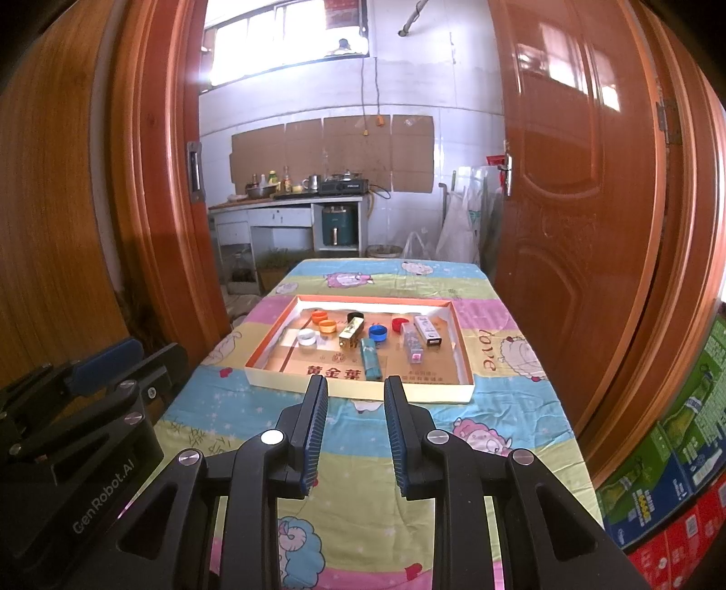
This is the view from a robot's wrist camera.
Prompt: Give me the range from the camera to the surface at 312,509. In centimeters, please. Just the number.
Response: 21.1

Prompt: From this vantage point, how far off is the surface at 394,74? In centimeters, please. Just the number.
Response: 163.7

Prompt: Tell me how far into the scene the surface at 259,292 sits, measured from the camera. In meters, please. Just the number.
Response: 2.144

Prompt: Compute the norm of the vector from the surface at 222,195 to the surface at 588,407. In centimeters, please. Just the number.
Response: 293.2

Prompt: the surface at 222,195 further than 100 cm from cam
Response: yes

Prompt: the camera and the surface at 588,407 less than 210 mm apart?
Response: no

